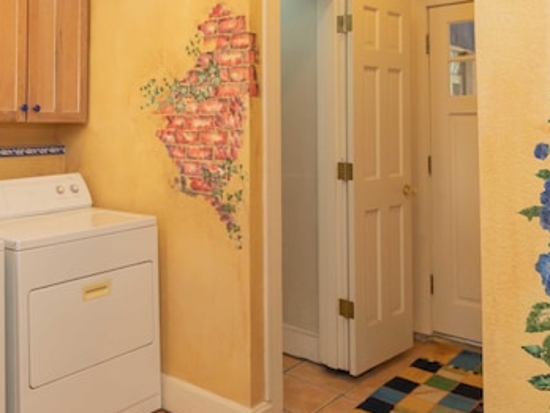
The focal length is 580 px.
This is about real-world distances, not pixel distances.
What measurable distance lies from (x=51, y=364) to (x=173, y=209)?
2.83 ft

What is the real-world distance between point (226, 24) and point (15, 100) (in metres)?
1.14

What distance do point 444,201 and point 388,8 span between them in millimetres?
1235

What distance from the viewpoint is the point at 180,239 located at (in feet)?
8.83

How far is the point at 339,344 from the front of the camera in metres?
3.18

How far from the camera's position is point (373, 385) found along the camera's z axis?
10.1ft

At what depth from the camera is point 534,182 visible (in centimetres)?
103

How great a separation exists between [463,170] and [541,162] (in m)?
2.67

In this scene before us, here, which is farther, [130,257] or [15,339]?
[130,257]

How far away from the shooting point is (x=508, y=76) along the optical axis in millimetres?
1048

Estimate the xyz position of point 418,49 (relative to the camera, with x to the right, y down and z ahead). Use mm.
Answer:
(890, -977, 3654)

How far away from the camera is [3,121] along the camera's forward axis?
274 centimetres

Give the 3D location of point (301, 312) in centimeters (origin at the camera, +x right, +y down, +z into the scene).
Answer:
(15, 63, 344)

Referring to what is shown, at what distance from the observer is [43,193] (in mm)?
2885

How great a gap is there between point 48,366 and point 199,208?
0.91m

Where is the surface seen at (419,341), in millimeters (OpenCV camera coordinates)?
(929, 867, 3746)

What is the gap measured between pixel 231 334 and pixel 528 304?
5.38ft

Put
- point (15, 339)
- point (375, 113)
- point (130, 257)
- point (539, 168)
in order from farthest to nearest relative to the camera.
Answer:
point (375, 113) > point (130, 257) > point (15, 339) > point (539, 168)

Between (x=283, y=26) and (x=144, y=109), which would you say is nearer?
(x=144, y=109)

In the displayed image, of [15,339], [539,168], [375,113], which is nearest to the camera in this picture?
[539,168]

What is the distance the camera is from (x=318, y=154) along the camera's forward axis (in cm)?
321

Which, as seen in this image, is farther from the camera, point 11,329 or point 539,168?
point 11,329

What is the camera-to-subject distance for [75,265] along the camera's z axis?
93.3 inches
